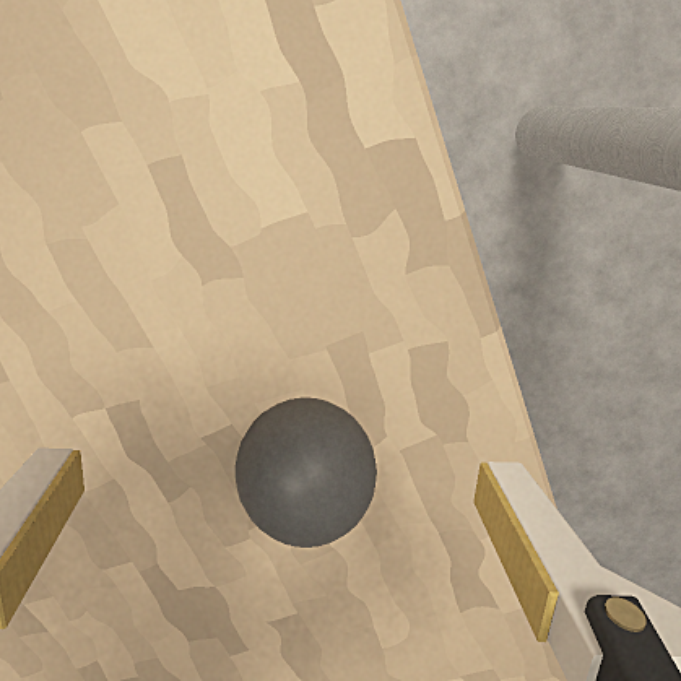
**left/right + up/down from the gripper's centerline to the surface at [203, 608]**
Left 3.2 cm and down 10.6 cm.

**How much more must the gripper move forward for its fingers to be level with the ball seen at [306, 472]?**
2.3 cm.

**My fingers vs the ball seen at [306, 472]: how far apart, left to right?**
Right 0.5 cm.

